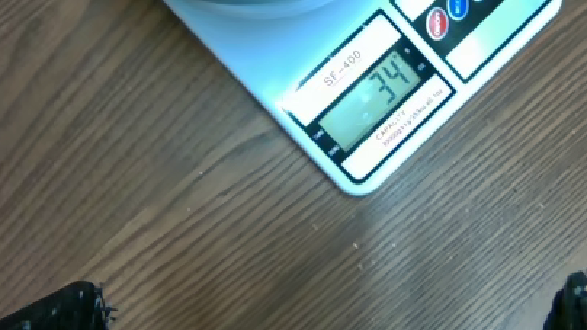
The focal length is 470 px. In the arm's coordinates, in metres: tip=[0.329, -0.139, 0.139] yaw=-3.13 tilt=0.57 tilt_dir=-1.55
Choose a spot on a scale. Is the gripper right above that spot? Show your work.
Scale: at (363, 57)
Going straight down, the gripper lands at: (334, 243)
Offset right in the image ≈ 0.013 m
Offset up in the image ≈ 0.090 m
Image right, in the arm's axes = (cos(yaw), sin(yaw)) = (cos(-3.13), sin(-3.13)) = (-1.000, -0.012)
Image up, in the arm's axes = (-sin(yaw), cos(yaw)) = (0.012, -1.000)
Move = offset right * image right + offset up * image up = 0.013 * (-1.000, -0.012) + 0.090 * (0.012, -1.000) = (-0.012, -0.090) m
Goal = tip + move = (0.329, -0.139) + (-0.012, -0.090) = (0.317, -0.229) m
Length of the move = sqrt((-0.012)^2 + (-0.090)^2) = 0.091 m
Lined up (within 0.02 m)? 0.091 >= 0.02, so no
